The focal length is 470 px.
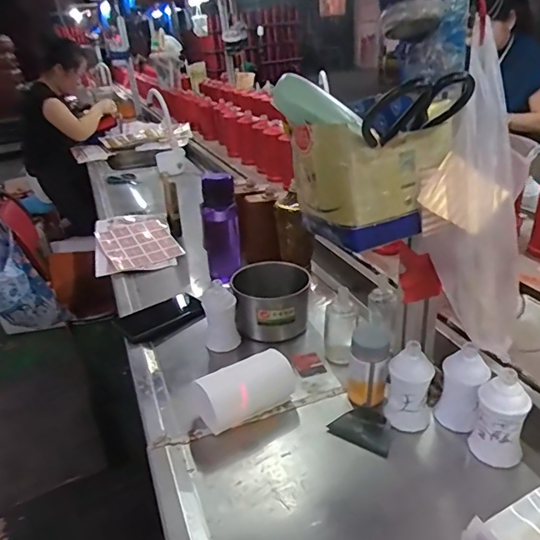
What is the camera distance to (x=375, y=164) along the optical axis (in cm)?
47.7

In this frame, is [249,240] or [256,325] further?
[249,240]

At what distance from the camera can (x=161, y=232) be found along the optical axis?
121.4cm

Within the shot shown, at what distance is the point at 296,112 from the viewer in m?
0.55

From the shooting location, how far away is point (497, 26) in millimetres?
1707

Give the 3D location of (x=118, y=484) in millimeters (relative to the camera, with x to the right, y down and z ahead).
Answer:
(-407, 577, 1274)

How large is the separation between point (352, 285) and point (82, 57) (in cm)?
189.0

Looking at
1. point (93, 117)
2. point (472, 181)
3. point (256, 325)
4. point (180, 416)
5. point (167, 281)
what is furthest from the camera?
point (93, 117)

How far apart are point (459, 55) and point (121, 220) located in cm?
96.6

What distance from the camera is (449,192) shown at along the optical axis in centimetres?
50.8

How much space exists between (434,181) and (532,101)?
64.26 inches

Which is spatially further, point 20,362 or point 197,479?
point 20,362

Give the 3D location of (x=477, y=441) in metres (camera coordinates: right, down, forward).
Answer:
(0.262, 0.216, 0.597)

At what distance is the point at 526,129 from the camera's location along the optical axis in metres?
1.86

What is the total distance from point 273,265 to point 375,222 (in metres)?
0.38

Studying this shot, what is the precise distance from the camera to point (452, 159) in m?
0.50

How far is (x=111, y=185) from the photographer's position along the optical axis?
175.8 cm

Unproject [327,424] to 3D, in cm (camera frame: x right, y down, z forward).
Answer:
(7.7, 20.9, 64.2)

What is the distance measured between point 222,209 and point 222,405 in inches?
17.46

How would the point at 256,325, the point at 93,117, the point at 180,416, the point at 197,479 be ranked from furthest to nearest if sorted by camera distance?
the point at 93,117 > the point at 256,325 > the point at 180,416 > the point at 197,479

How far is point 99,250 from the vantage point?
110.7 cm

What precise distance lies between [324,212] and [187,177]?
1.44 metres

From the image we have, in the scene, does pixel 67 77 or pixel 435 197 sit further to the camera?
pixel 67 77
